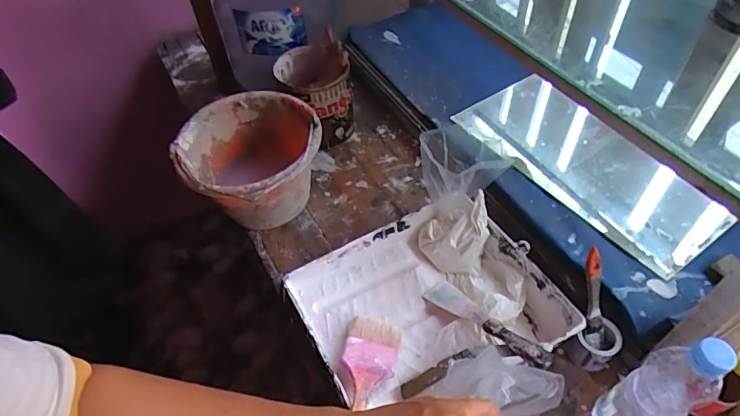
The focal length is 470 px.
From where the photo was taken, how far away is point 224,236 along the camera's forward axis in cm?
176.0

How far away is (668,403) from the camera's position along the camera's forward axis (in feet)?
1.587

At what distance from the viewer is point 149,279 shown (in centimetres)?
170.4

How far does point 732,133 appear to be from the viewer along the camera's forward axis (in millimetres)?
1192

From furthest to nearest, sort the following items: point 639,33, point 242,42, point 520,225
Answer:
point 639,33 → point 242,42 → point 520,225

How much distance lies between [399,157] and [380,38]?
408 mm

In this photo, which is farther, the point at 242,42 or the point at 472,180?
the point at 242,42

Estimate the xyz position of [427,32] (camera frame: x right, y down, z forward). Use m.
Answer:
(0.147, -0.448, 1.186)

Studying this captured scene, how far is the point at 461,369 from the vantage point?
1.921 feet

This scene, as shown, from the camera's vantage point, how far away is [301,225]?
0.871 metres

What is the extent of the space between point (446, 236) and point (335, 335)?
23.6cm

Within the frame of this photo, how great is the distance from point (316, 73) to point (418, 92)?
0.227 m

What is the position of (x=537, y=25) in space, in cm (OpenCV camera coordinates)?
(57.0, -62.1, 158.4)

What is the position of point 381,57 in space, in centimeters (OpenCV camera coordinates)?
(2.6, -35.7, 110.2)

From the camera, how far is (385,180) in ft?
3.040

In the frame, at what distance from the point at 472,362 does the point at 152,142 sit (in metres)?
1.444

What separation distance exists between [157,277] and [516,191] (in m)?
1.409

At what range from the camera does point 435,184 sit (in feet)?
2.416

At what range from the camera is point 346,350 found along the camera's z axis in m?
0.629

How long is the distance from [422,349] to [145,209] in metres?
1.458

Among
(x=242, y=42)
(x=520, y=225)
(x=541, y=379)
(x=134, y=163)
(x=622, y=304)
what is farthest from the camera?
(x=134, y=163)

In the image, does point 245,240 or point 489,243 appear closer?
point 489,243
